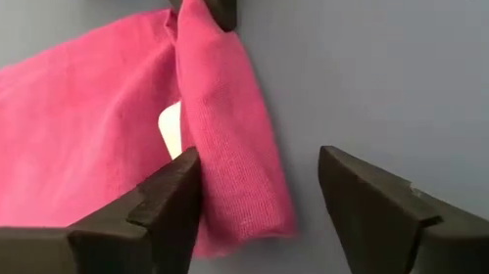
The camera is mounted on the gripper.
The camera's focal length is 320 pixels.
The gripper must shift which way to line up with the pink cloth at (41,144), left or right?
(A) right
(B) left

(B)

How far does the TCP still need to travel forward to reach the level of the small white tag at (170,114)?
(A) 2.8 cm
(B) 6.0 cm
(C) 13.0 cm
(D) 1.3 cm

(A)

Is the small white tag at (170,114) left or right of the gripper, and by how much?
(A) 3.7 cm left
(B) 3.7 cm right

(A)

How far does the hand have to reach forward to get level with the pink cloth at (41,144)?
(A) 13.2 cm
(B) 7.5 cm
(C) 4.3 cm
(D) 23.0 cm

(C)

